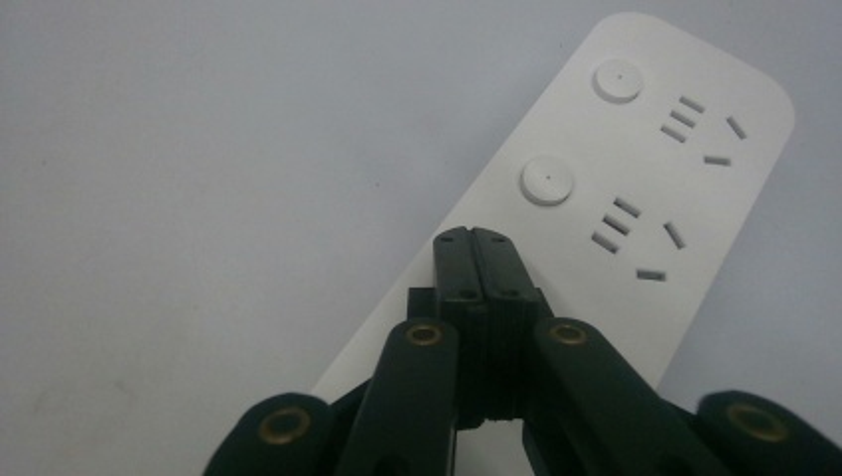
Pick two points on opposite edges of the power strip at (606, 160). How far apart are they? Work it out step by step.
Real size ≈ 6.6 cm
Edges: (532, 109), (730, 245)
Size in pixels = √((730 - 532)² + (245 - 109)²) = 240 px
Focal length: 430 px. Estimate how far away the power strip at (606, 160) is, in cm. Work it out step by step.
Depth = focal length × real size / size in pixels = 430 × 6.6 / 240 = 11.8 cm
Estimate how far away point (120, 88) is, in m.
0.170
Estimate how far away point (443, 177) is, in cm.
15.8
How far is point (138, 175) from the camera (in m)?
0.157
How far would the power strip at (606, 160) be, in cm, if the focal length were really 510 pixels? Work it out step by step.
Depth = focal length × real size / size in pixels = 510 × 6.6 / 240 = 14.0 cm
